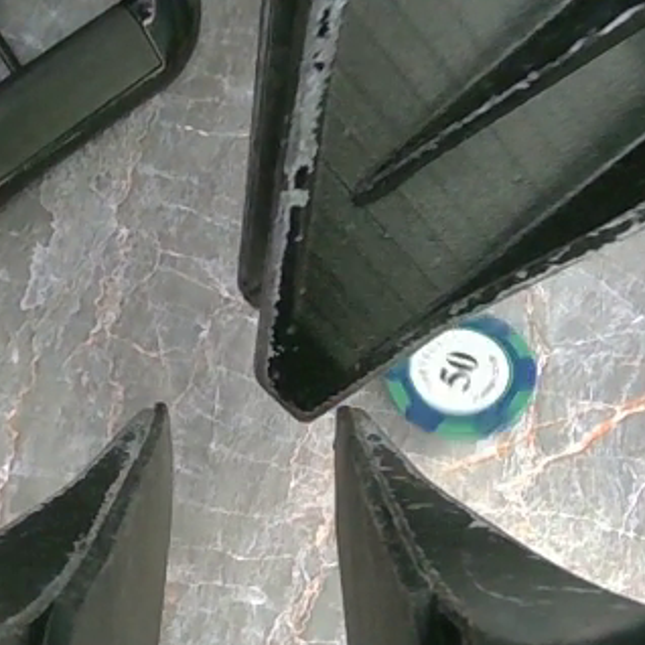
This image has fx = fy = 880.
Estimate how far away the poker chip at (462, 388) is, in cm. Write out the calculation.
Real size ≈ 4.1 cm
Edge pixels: (413, 421), (528, 345)
Size in the image = sqrt((528 - 413)^2 + (421 - 345)^2) = 138 px
Distance from the camera = focal length * real size / size in the image = 880 * 4.1 / 138 = 26.1 cm
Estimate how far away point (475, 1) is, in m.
0.106
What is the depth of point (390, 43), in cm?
10.8
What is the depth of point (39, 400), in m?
0.244
